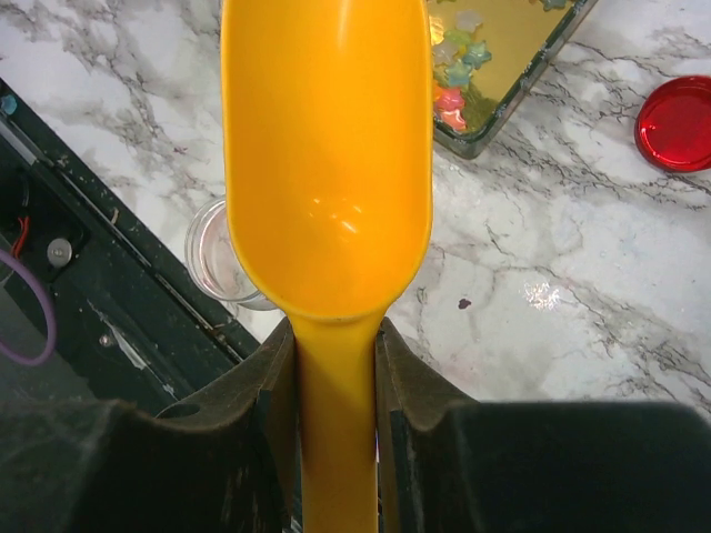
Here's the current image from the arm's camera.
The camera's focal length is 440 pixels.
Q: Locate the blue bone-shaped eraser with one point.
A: Can't see any blue bone-shaped eraser
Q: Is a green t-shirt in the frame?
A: Nope
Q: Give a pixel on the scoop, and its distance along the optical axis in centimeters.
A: (327, 167), 13.9 centimeters
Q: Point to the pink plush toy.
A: No pink plush toy in view
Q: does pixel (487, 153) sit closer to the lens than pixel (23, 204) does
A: Yep
